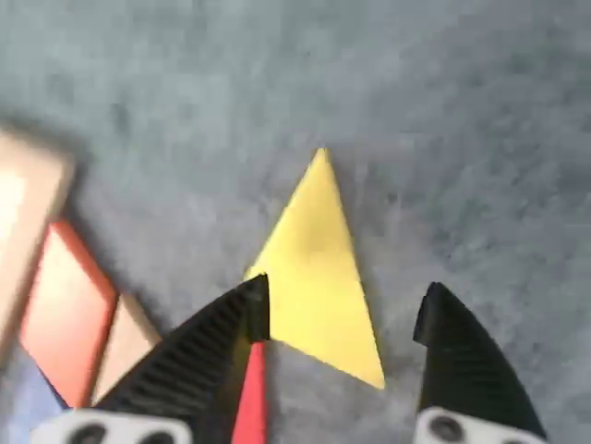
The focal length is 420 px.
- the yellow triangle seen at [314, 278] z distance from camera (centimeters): 15.7
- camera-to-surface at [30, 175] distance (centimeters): 13.8
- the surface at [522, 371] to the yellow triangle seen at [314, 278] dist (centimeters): 9.5
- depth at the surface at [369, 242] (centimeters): 15.3
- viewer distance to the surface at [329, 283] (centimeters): 15.7
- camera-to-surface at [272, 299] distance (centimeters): 15.9
